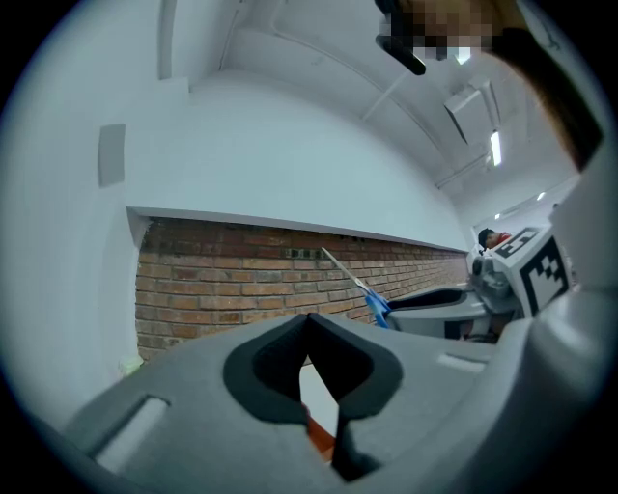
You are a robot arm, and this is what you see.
Query: which is nearer, the spot at <372, 273> or the scissors at <372, 300>
Result: The scissors at <372, 300>.
Query: Depth reading at the spot at <364, 241>?
Result: About 99.4 cm.
Query: Compute the norm of the vector from the scissors at <372, 300> to the spot at <372, 273>.
Result: About 89.6 cm.
Query: Work out how far the spot at <302, 168> is from the camera's viewpoint.
Result: About 73.5 cm.
Query: Pick the farther one: the spot at <342, 238> or the spot at <321, 263>.
Result: The spot at <342, 238>.
Query: The spot at <321, 263> from the spot at <218, 123>, distance?
Result: About 96.0 cm.
Query: Checking: how far is the spot at <294, 300> from my camera right now?
Result: About 66.5 cm.
